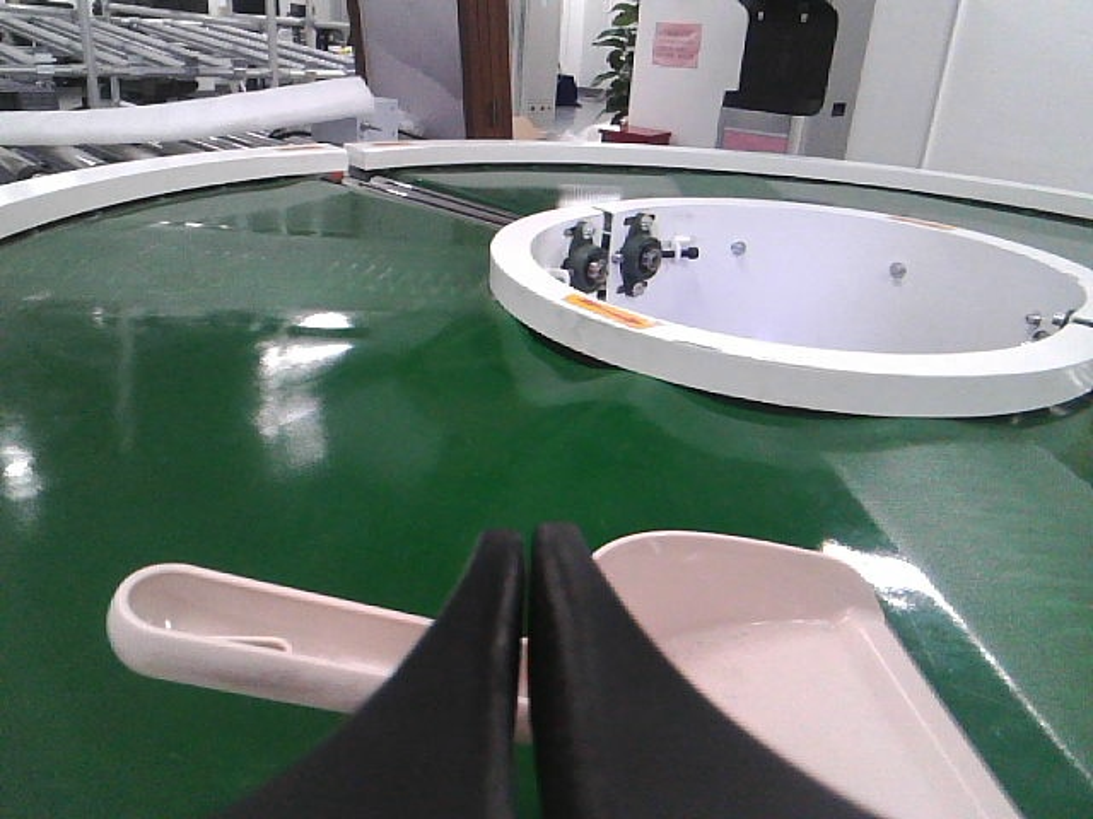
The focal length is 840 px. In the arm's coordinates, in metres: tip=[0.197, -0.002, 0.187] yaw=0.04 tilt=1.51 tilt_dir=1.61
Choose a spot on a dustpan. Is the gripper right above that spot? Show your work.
Dustpan: at (752, 664)
Going straight down, the gripper lands at: (517, 744)
Offset right in the picture ≈ 0.103 m
Offset up in the picture ≈ 0.165 m
Picture right, in the arm's axes = (cos(yaw), sin(yaw)) = (cos(0.04), sin(0.04)) = (0.999, 0.040)
Picture up, in the arm's axes = (-sin(yaw), cos(yaw)) = (-0.040, 0.999)
Move = offset right · picture right + offset up · picture up = 0.103 · (0.999, 0.040) + 0.165 · (-0.040, 0.999) = (0.096, 0.169) m
Target = tip + move = (0.197, -0.002) + (0.096, 0.169) = (0.293, 0.167) m
Length of the move = √(0.096² + 0.169²) = 0.194 m
Lined up (within 0.02 m)? 0.194 ≥ 0.02, so no
